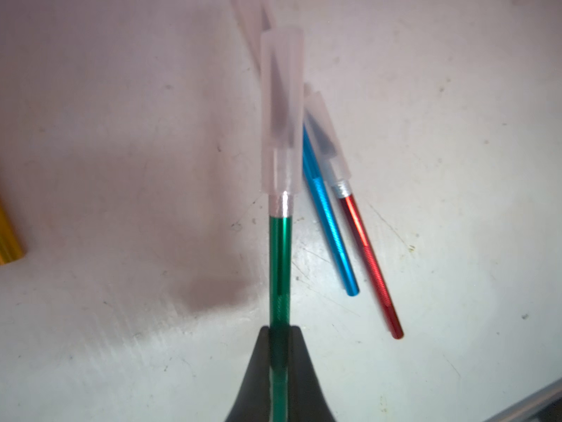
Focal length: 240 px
Measured from the camera, the spot at pixel (424, 270) is 5.8 inches away.
From the viewpoint of this photo, the spot at pixel (528, 74) is 5.5 inches away.
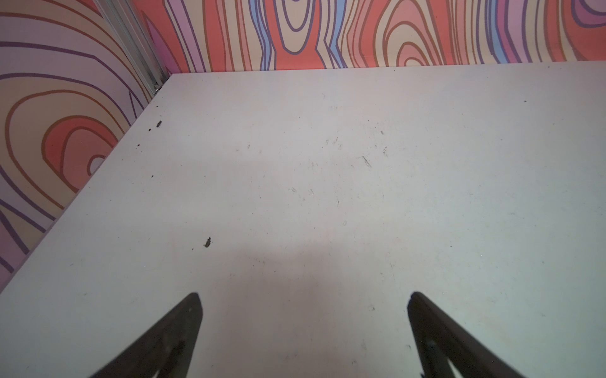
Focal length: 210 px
Measured from the camera, the spot at pixel (431, 321) is 3.1 inches away.
From the viewpoint of this photo, the spot at pixel (468, 102) is 11.5 inches away.
